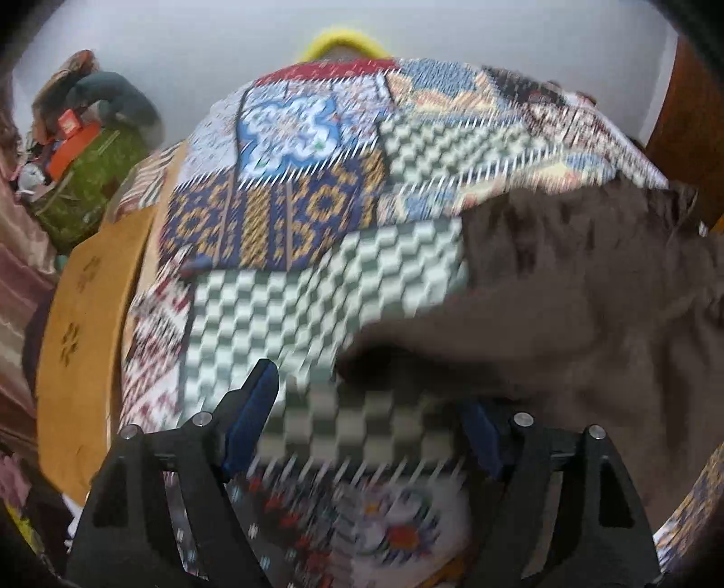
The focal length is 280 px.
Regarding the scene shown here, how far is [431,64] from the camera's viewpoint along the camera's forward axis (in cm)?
34.1

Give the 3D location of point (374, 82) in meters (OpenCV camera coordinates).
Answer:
(0.018, -0.315, 0.333)

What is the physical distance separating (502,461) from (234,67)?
1.30 m

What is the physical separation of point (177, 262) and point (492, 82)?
0.51 meters

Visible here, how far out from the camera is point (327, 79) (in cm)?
33.3

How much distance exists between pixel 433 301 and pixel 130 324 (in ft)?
0.94

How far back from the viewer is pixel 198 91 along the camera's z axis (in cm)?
79.4

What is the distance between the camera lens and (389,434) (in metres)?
0.13

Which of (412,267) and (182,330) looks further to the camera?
(182,330)

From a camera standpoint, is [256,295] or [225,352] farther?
[256,295]

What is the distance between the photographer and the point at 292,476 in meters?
0.12

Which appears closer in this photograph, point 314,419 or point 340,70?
point 314,419

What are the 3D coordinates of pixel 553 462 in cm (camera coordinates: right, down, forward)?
(5.5, 4.9, 5.5)

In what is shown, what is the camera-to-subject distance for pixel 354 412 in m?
0.14

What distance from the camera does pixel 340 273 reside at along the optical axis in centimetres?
21.3

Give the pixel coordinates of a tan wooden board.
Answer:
[86, 325]

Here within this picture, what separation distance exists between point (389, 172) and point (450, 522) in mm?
276

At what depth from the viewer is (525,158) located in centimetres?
21.3
